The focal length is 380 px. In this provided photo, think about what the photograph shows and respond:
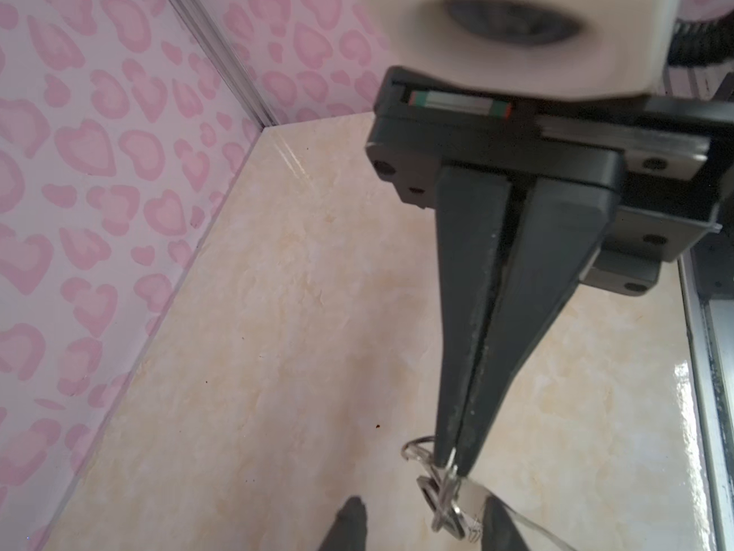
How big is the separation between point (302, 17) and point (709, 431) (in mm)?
788

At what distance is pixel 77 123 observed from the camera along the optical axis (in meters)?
0.594

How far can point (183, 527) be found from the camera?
0.441 meters

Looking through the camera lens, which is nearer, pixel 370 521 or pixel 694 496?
pixel 694 496

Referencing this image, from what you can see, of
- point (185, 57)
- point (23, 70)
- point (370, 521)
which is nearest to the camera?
point (370, 521)

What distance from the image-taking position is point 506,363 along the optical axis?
0.096 m

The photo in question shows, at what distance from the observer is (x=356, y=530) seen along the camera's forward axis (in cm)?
8.0

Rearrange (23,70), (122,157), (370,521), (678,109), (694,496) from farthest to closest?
(122,157), (23,70), (370,521), (694,496), (678,109)

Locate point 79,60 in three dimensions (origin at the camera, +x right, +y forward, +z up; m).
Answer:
(-0.386, 0.599, 0.273)

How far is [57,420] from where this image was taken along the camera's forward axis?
556 mm

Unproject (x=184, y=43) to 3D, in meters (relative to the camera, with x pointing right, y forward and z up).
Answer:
(-0.309, 0.737, 0.374)

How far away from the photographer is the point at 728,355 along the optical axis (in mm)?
304

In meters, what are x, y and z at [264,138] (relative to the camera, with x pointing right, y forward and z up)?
(-0.199, 0.825, 0.256)

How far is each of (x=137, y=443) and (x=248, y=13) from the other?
2.184 feet

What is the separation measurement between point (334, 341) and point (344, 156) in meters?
0.337

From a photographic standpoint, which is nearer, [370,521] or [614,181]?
[614,181]

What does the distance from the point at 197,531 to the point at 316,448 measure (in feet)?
0.502

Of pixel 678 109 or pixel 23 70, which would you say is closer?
pixel 678 109

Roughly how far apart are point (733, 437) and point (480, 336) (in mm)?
345

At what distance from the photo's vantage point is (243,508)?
423 mm

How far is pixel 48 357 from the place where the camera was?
551 mm

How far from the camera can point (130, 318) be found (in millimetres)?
640

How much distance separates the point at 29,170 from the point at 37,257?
10.2cm
